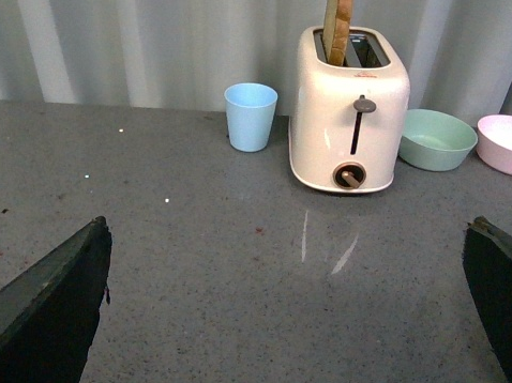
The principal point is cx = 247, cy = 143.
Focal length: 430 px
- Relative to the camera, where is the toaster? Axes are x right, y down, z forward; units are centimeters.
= (11.6, -4.2, 48.0)
